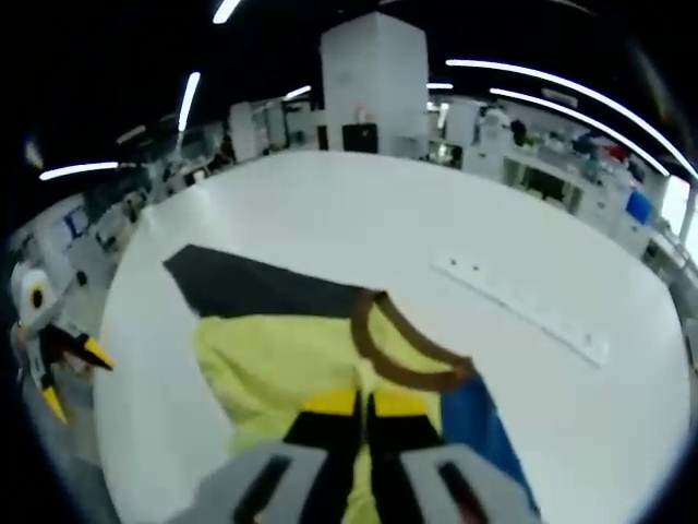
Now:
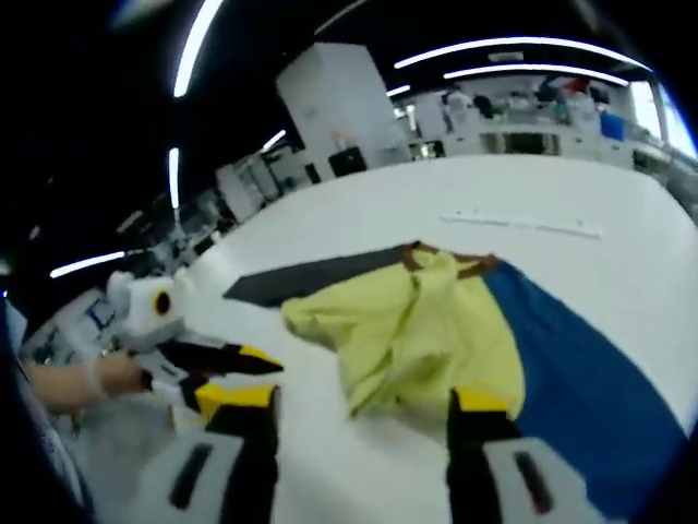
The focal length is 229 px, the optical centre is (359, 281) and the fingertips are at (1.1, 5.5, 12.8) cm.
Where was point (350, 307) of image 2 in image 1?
[261, 377]
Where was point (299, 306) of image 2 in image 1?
[214, 334]
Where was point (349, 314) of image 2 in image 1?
[254, 393]
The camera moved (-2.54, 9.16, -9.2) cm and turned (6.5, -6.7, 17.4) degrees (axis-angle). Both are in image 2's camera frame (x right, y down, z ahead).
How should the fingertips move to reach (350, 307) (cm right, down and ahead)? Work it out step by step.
Same point in image 1: (261, 377)
Lens distortion: too large to triangulate
Estimated depth ≈ 26.6 cm
Right of the camera = (x − centre x) × depth ÷ focal length = (350 − 359) × 26.6 ÷ 229 = -1.0 cm
Down from the camera = (y − centre y) × depth ÷ focal length = (307 − 281) × 26.6 ÷ 229 = 3.0 cm
Offset = (right, down, depth) − fingertips = (-1.0, 3.0, 26.6) − (1.1, 5.5, 12.8) = (-2.1, -2.5, 13.8) cm
Between the fingers? no
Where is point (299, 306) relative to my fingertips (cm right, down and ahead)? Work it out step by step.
Same point in image 1: (214, 334)
Lens distortion: too large to triangulate
Estimated depth ≈ 32.4 cm
Right of the camera ≈ -8.7 cm
Down from the camera ≈ 3.6 cm
Offset = (right, down, depth) − fingertips = (-8.7, 3.6, 32.4) − (1.1, 5.5, 12.8) = (-9.8, -1.9, 19.6) cm
Between the fingers? no
